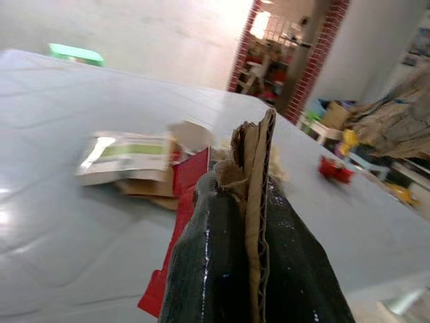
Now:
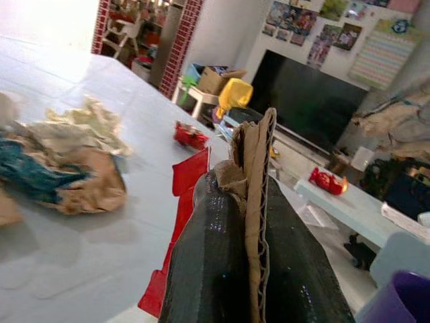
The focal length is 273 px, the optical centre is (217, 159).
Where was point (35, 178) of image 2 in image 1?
hidden
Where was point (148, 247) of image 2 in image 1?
hidden
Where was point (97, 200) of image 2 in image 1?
hidden
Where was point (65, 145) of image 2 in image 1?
hidden
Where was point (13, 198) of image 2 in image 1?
hidden
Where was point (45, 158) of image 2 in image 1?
hidden
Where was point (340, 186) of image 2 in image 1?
out of view
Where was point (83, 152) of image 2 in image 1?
hidden
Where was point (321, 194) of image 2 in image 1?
out of view
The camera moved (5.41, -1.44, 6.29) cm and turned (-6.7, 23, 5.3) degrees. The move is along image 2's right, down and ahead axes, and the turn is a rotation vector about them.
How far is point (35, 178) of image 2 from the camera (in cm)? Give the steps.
Match in image 1: hidden, so can't triangulate
Depth by eye ≈ 25.5 cm
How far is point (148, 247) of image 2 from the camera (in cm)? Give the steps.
Match in image 1: hidden, so can't triangulate
Depth by eye ≈ 26.9 cm
